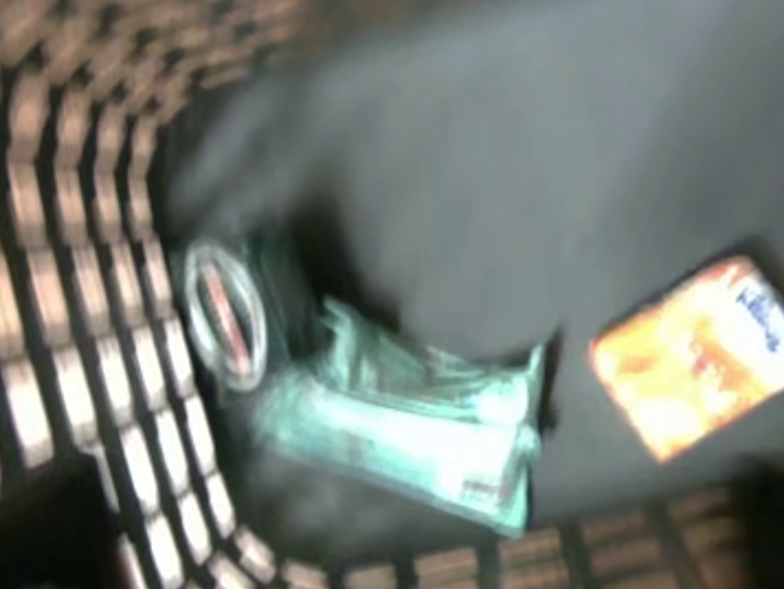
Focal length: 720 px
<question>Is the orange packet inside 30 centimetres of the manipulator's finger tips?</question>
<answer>Yes</answer>
